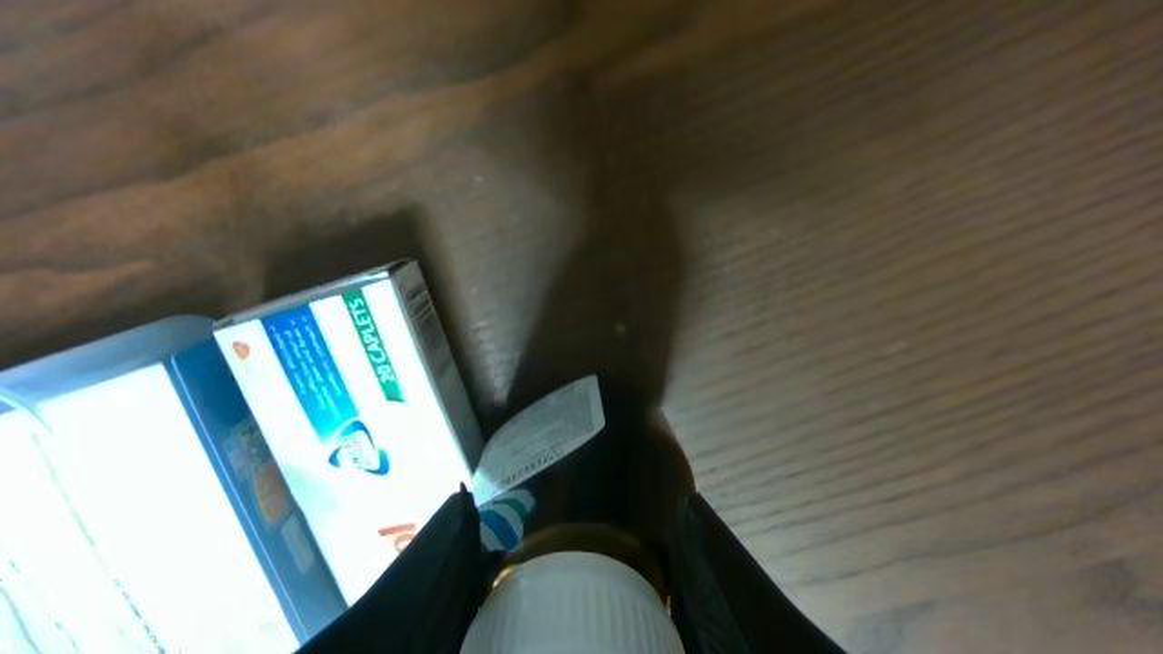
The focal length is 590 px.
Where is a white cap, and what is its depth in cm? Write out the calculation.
Pixel: (575, 605)
Edge pixels: (484, 603), (662, 603)
Size in the image = 662 - 484 = 178 px
Actual size: about 2.4 cm
Depth = focal length * actual size / size in the image = 590 * 2.4 / 178 = 8.0 cm
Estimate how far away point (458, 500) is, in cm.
9.3
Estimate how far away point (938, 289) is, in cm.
16.0
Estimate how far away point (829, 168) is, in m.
0.15
